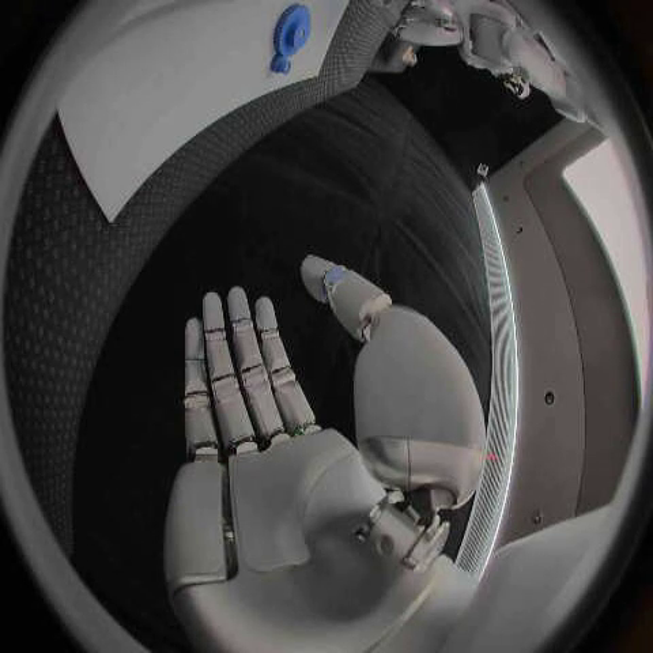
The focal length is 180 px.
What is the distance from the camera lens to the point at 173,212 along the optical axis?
0.168m

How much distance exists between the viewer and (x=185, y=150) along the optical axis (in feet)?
0.419

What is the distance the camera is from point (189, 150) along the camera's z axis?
5.23 inches

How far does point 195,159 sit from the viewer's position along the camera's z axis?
15.0 centimetres
